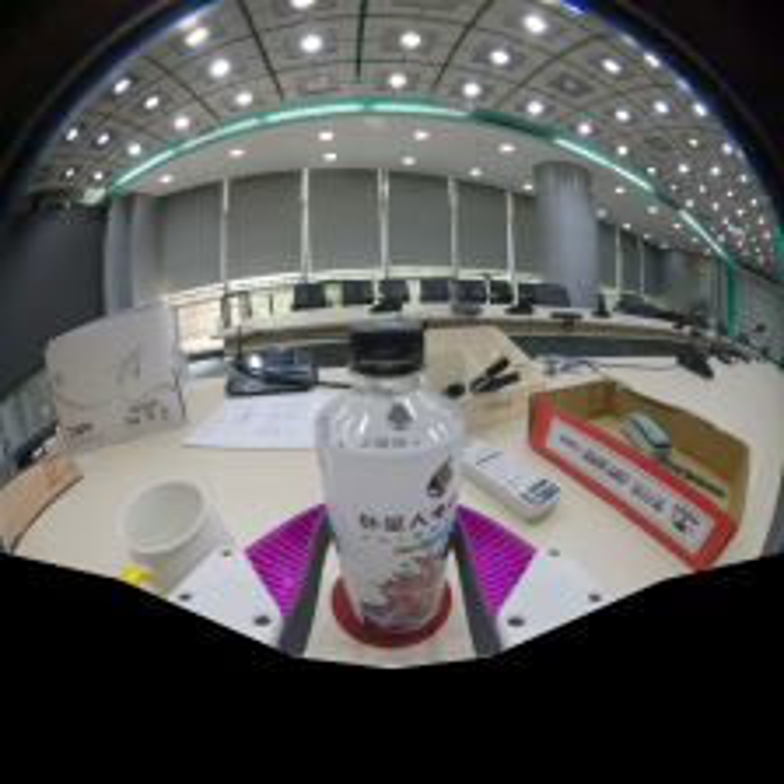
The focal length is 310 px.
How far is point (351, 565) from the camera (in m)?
0.124
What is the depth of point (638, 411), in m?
0.389
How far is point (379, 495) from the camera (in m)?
0.108
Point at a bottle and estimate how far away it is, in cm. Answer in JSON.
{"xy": [390, 446], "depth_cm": 10.5}
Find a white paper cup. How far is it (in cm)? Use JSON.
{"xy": [166, 530], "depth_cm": 17.5}
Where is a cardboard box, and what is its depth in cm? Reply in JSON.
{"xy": [579, 428], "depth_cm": 30.4}
